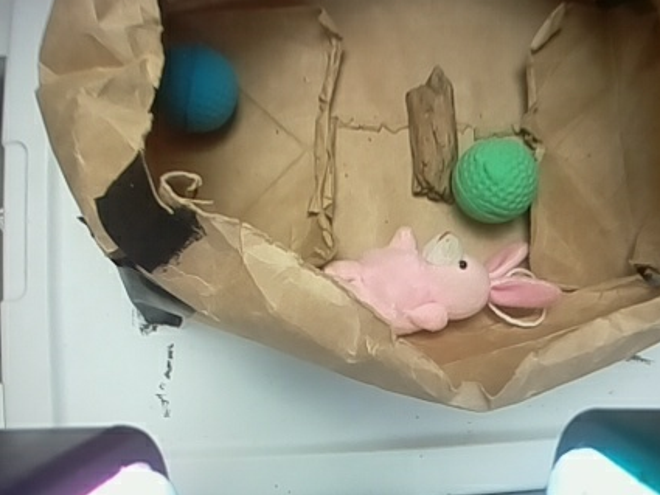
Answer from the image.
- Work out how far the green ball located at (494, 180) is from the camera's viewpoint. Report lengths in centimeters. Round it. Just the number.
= 23
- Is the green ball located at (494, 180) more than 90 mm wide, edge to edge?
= no
